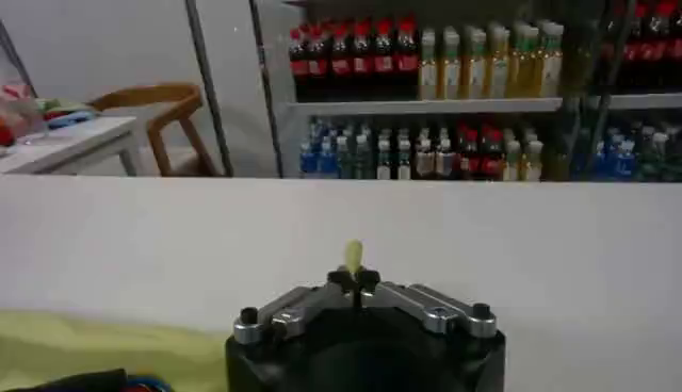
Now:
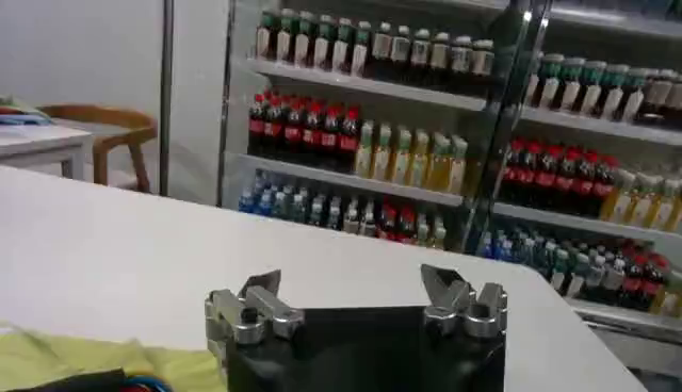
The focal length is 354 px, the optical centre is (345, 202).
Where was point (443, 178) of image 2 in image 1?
[533, 79]
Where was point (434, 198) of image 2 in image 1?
[523, 107]
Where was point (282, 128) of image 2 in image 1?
[329, 63]
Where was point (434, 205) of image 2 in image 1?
[522, 115]
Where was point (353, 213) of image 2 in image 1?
[426, 144]
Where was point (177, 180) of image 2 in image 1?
[235, 143]
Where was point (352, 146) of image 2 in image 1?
[413, 65]
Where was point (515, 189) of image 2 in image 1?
[635, 71]
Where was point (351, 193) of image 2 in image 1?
[420, 121]
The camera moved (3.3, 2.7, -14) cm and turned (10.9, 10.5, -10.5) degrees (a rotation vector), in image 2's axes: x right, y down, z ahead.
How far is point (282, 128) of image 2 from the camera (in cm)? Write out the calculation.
Match in image 1: (329, 63)
Lens distortion: small
Corrected for the turn = (329, 63) rotated by (-10.9, -10.5, 10.5) degrees = (285, 128)
Shift in x = 285 - 282 = 3 px, too small to triangulate
Depth ≈ 135.8 cm
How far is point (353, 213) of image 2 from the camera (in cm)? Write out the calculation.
Match in image 1: (426, 144)
Lens distortion: small
Corrected for the turn = (426, 144) rotated by (-10.9, -10.5, 10.5) degrees = (362, 222)
Shift in x = 362 - 353 = 9 px, too small to triangulate
Depth ≈ 140.5 cm
